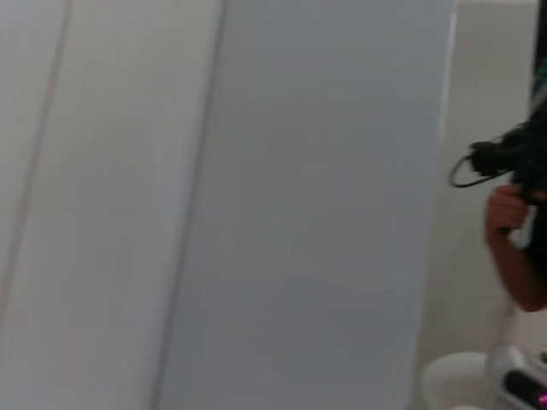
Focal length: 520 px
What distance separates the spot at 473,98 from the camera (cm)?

Roughly 128 cm.

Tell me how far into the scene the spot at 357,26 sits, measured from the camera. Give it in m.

It's 0.89 m away.

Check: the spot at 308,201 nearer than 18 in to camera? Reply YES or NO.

NO

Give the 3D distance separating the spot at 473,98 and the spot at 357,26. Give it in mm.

Looks like 520 mm.

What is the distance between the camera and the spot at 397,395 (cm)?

Looks like 79 cm.

